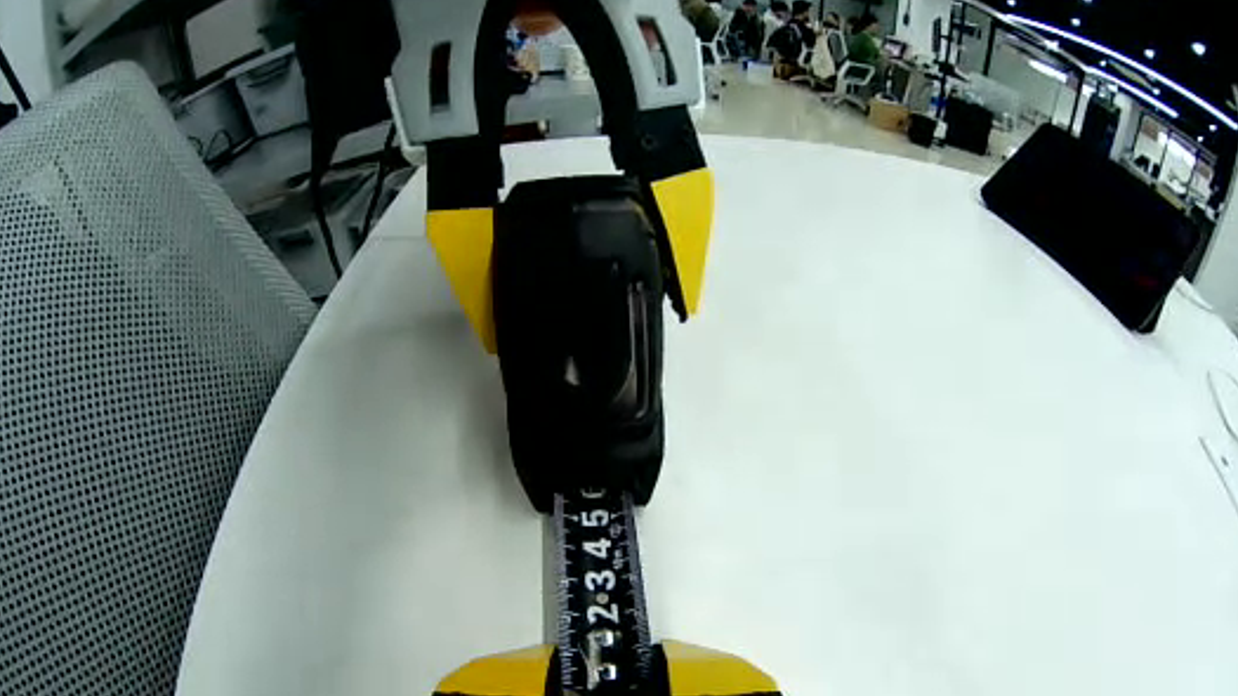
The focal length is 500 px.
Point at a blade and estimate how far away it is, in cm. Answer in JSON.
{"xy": [597, 576], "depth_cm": 13.0}
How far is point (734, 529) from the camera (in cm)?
15.0
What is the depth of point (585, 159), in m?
0.393
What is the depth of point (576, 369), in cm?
12.3
